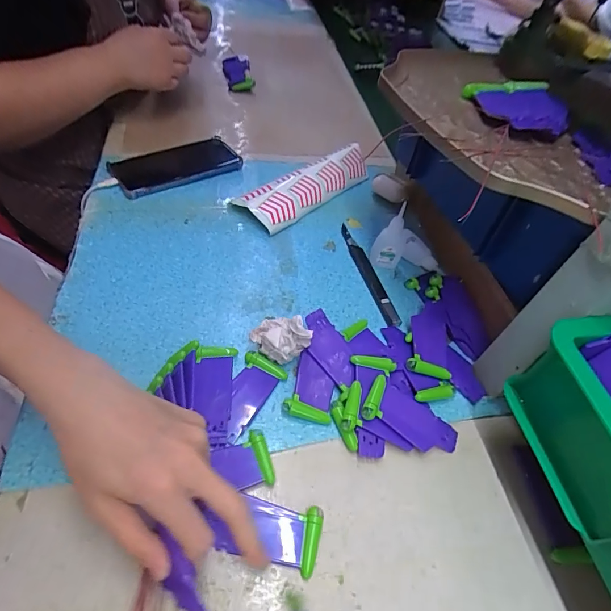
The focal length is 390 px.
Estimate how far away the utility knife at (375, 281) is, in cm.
46.7
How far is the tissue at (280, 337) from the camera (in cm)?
35.7
